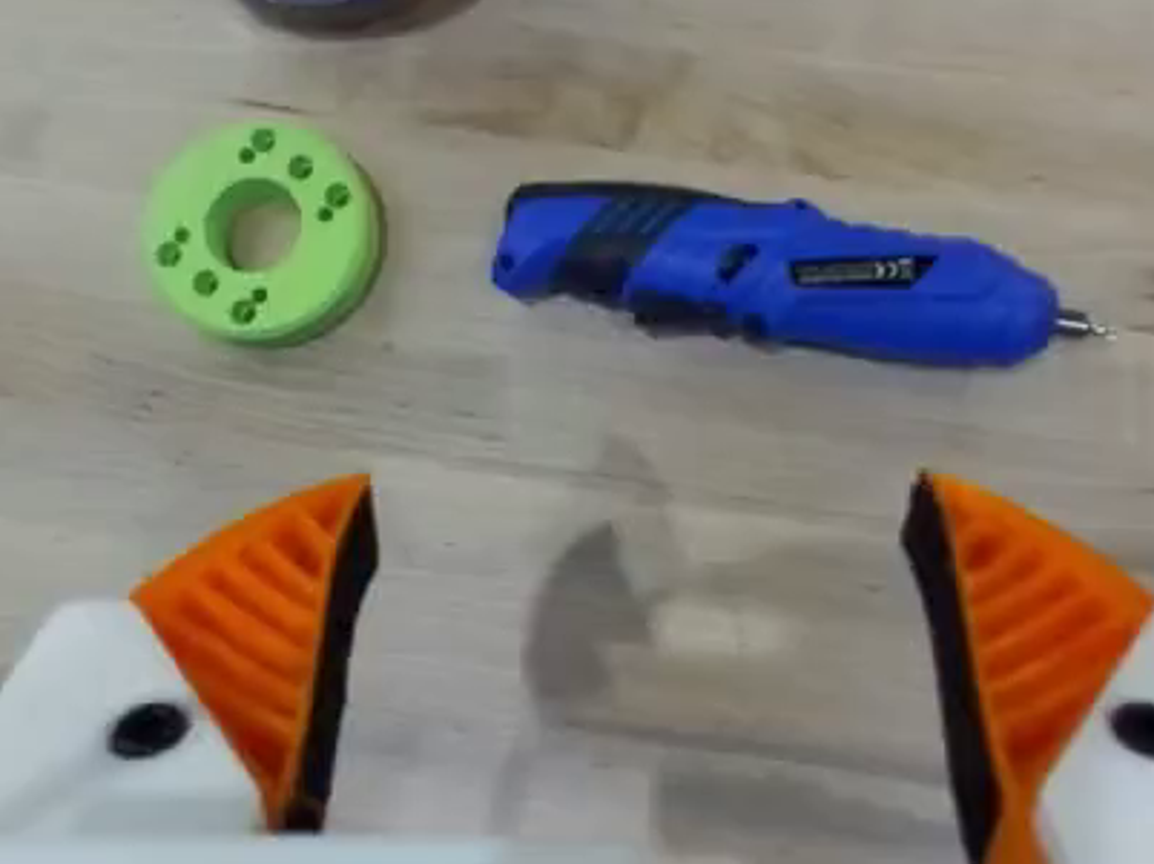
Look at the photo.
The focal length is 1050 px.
[request] Tell me if the blue screwdriver at pixel (721,265) would slide into a 0.11 meters opening without touching the sides.
[reply] Yep.
[request] How wide does the hand have to open to take the green holed disc at pixel (262,162) (m)? A rough figure will do.
[reply] Roughly 0.09 meters.
[request] Given the blue screwdriver at pixel (721,265) and the green holed disc at pixel (262,162), return the one farther from the camera.
[reply] The green holed disc.
[request] Longest visible extent of the blue screwdriver at pixel (721,265) (m)? A rough figure will do.
[reply] Roughly 0.20 meters.
